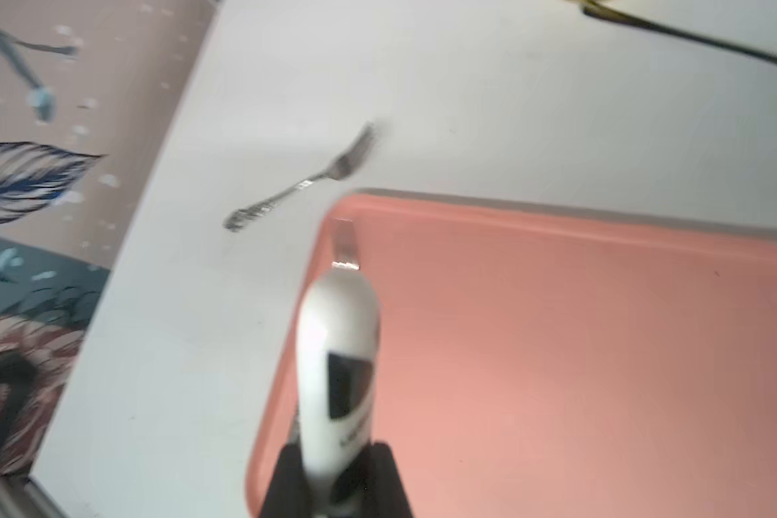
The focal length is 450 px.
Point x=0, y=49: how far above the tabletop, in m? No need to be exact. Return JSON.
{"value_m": 0.19}
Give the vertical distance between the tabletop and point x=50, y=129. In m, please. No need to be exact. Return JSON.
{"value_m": 0.11}
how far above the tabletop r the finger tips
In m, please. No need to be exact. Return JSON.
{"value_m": 0.25}
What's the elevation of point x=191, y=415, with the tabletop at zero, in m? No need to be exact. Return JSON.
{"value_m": 0.00}
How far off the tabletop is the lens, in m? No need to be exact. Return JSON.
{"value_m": 0.34}
